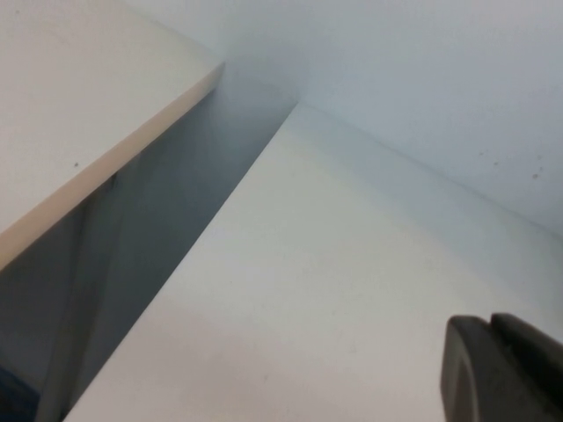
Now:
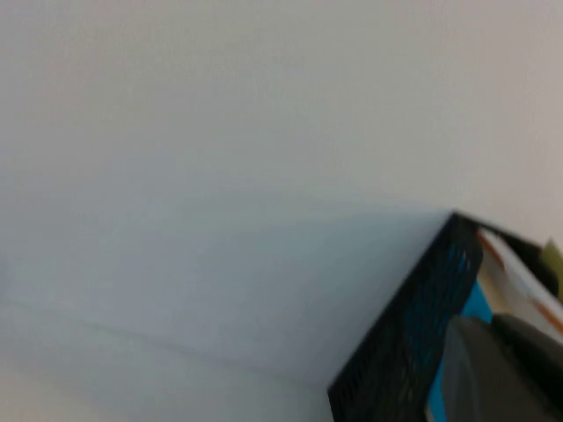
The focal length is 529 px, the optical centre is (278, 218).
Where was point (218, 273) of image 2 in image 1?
[509, 79]
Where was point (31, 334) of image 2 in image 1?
[320, 123]
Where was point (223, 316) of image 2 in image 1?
[502, 130]
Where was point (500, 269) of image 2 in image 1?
out of view
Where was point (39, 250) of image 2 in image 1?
[338, 41]
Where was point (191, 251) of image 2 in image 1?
[486, 50]
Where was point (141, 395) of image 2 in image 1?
[416, 187]
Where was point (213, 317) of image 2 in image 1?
[492, 131]
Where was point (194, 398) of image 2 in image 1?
[464, 204]
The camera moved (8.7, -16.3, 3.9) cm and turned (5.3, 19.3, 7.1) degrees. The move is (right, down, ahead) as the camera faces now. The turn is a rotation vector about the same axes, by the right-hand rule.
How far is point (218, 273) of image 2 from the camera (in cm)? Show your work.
In image 1: (509, 79)
Lens distortion: small
Corrected for the turn = (509, 79) rotated by (-5.3, -19.3, -7.1) degrees = (302, 125)
Disparity in y = 125 - 273 = -148 px
Pixels from centre = 125 - 218 = -93 px
Depth = (focal length * move down - pixels from centre * move ahead) / disparity = (529 * (-16.3) - (-93) * 3.9) / (-148) = (-8622.7 - (-362.7)) / (-148) = -8260 / (-148) = 55.8 cm
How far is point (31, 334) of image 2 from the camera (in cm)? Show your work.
In image 1: (320, 123)
Lens distortion: small
Corrected for the turn = (320, 123) rotated by (-5.3, -19.3, -7.1) degrees = (130, 178)
Disparity in y = 178 - 334 = -156 px
Pixels from centre = 178 - 218 = -40 px
Depth = (focal length * move down - pixels from centre * move ahead) / disparity = (529 * (-16.3) - (-40) * 3.9) / (-156) = (-8622.7 - (-156)) / (-156) = -8466.7 / (-156) = 54.3 cm
